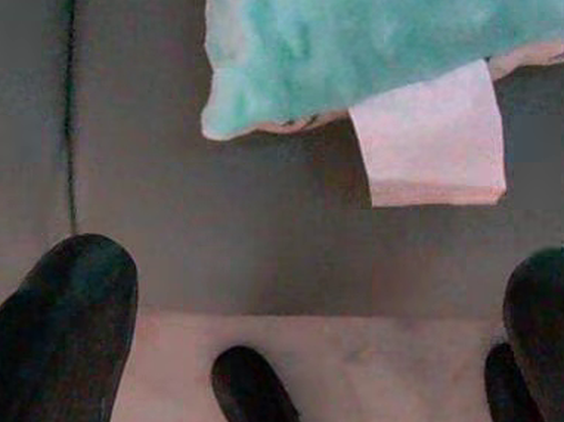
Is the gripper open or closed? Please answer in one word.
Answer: Open
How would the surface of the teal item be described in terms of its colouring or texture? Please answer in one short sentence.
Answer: It has a soft-looking surface with mottled lighter and darker patches of teal.
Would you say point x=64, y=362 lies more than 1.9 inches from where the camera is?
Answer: Yes.
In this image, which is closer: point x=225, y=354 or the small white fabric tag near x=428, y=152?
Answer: The small white fabric tag near x=428, y=152.
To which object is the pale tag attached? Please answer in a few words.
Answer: The edge of the teal cushion
